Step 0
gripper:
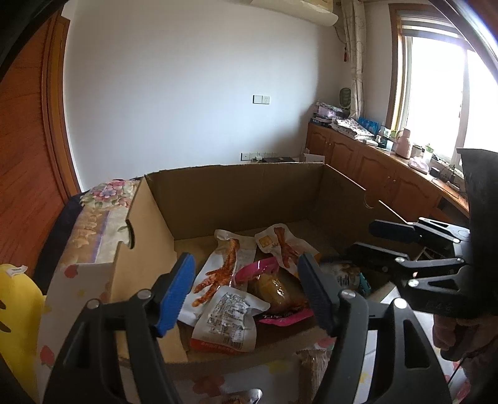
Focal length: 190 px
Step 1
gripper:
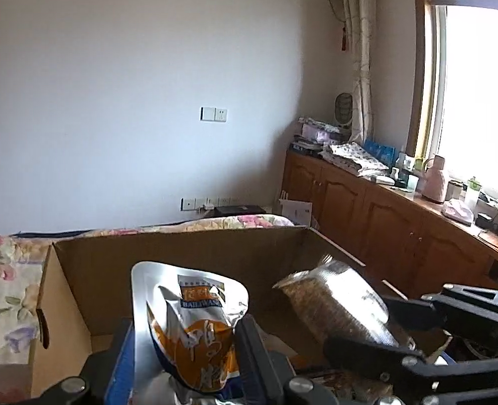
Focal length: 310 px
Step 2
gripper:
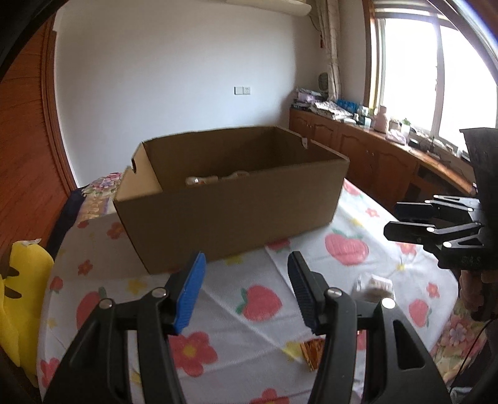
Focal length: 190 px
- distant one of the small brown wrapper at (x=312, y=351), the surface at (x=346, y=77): surface at (x=346, y=77)
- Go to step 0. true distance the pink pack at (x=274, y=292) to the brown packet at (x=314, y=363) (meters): 0.10
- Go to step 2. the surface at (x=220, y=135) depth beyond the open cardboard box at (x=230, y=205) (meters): 0.18
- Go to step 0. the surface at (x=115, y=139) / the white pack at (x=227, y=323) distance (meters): 1.87
